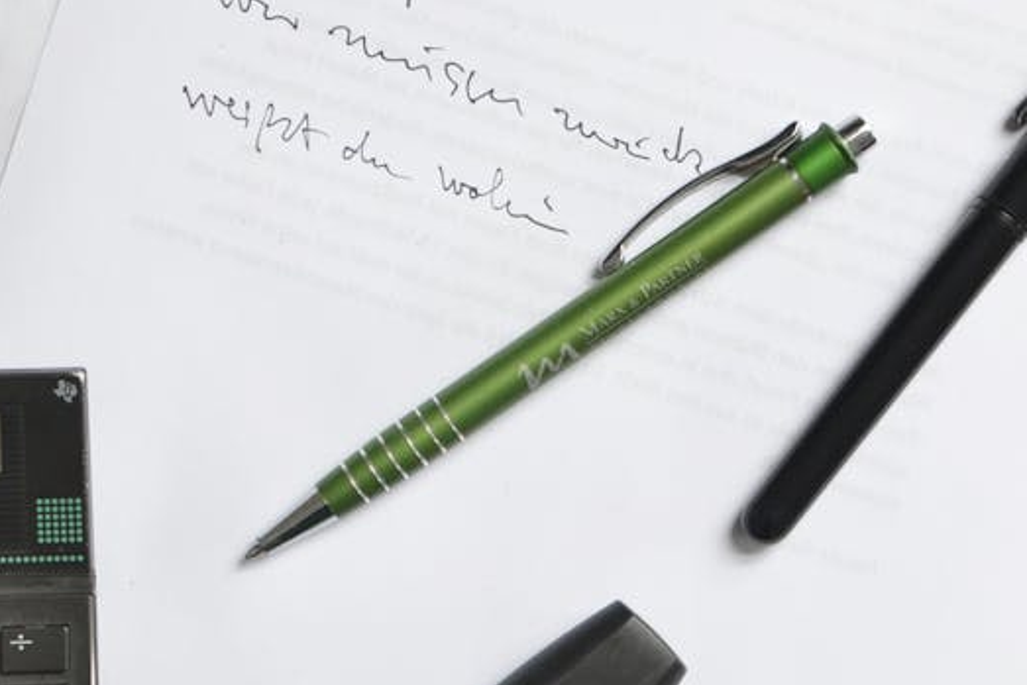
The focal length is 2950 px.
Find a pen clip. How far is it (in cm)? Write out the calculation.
Pixel: (696, 185)
Opposite edges: (597, 262), (802, 124)
Size in pixels = √((802 − 597)² + (262 − 124)²) = 247 px
Actual size ≈ 4.5 cm
Distance = focal length × actual size ÷ size in pixels = 2950 × 4.5 ÷ 247 = 53.7 cm
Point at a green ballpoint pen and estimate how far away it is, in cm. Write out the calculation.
Pixel: (590, 315)
Opposite edges: (246, 560), (857, 120)
Size in pixels = √((857 − 246)² + (560 − 120)²) = 753 px
Actual size ≈ 13.6 cm
Distance = focal length × actual size ÷ size in pixels = 2950 × 13.6 ÷ 753 = 53.3 cm
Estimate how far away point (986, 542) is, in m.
0.541
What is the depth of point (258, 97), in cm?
54.3
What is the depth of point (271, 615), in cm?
54.0
